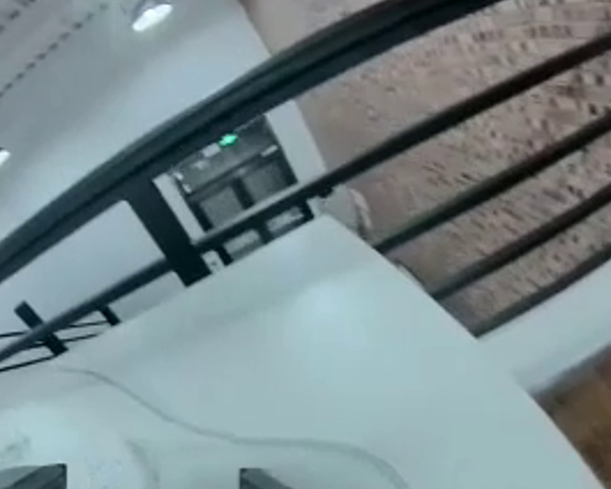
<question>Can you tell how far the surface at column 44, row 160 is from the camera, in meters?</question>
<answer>4.289 m from the camera.</answer>
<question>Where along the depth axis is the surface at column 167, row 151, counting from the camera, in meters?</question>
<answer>The camera is 0.590 m from the surface at column 167, row 151.</answer>
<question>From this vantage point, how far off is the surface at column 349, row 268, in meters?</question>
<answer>Roughly 0.392 m.</answer>
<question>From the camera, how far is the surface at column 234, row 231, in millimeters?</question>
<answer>Around 695 mm.</answer>
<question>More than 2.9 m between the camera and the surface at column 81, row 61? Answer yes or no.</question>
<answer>Yes.</answer>
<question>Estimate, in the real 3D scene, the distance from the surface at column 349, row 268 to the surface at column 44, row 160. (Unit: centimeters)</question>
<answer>Approximately 566.3 cm.</answer>
